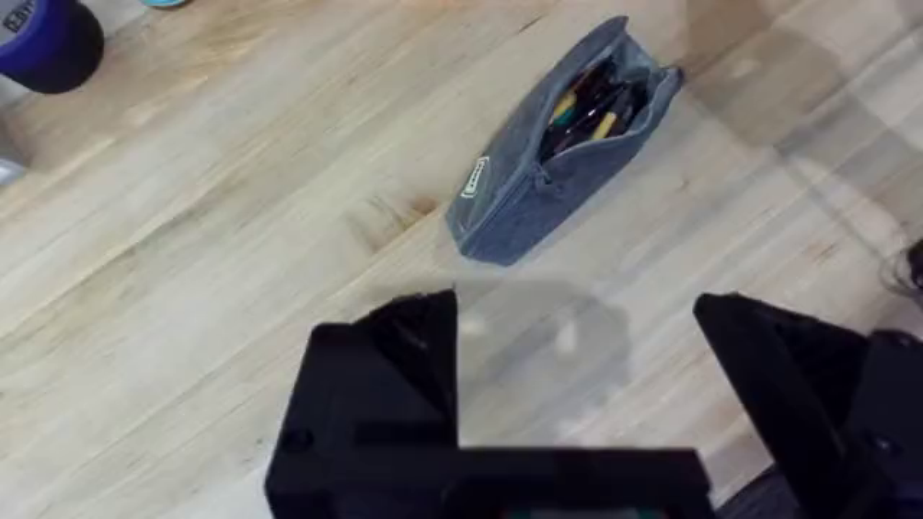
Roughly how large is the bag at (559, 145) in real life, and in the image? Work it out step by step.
Physical size: about 23.8 cm
Edge pixels: (459, 246), (649, 56)
Size in pixels = sqrt((649 - 459)^2 + (246 - 56)^2) = 269 px
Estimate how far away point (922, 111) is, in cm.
49.4
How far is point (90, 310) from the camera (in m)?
0.47
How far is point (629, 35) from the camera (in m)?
0.46
